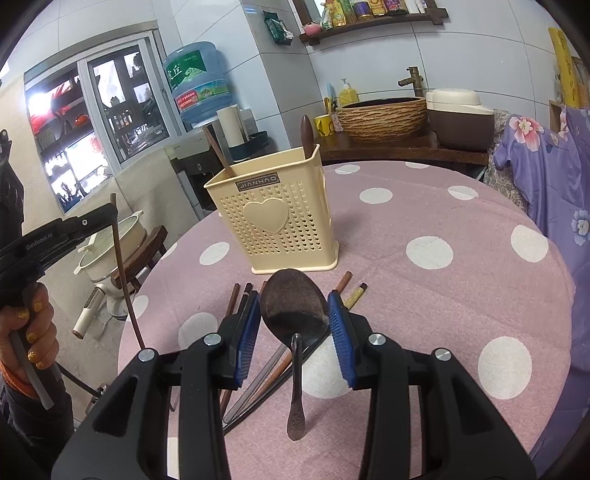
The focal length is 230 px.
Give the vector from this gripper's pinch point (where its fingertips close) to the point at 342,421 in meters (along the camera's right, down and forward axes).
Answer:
(0.041, 0.121, 0.018)

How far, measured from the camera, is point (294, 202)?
25.5cm

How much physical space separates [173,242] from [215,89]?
2.562 feet

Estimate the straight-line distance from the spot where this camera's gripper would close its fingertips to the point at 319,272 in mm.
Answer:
186

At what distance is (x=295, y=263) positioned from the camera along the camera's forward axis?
0.319 metres

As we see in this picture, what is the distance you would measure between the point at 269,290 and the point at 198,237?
0.463 metres

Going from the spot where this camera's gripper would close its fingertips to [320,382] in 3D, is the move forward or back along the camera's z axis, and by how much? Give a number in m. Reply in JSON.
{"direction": "forward", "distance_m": 0.056}

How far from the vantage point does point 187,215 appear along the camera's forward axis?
112.5 cm

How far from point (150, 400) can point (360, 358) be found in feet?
0.240

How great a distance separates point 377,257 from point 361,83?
1.070 metres

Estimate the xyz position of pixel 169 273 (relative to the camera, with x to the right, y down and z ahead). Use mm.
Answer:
(-266, 72, 429)

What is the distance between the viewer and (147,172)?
0.909m

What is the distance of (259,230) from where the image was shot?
0.962ft

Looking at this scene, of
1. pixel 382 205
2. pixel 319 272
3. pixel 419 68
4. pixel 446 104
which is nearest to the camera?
pixel 319 272

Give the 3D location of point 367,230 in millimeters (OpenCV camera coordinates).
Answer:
(119, -13, 353)

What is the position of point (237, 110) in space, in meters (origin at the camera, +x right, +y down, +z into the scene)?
(-0.222, -0.507, 0.770)

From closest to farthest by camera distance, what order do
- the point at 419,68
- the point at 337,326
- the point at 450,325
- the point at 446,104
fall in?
1. the point at 337,326
2. the point at 450,325
3. the point at 446,104
4. the point at 419,68

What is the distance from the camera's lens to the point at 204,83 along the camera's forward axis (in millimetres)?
747

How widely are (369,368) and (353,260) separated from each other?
25.0cm

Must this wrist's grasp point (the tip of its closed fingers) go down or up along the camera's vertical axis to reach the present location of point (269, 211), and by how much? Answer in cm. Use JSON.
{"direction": "up", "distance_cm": 7.0}

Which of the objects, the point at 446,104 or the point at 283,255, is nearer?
the point at 283,255

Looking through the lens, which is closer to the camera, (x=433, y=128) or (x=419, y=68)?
(x=433, y=128)

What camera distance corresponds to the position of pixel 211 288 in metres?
0.350

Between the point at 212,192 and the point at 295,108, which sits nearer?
the point at 212,192

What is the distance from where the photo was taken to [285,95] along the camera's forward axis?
884mm

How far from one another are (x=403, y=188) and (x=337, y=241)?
0.209 m

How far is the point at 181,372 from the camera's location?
57 millimetres
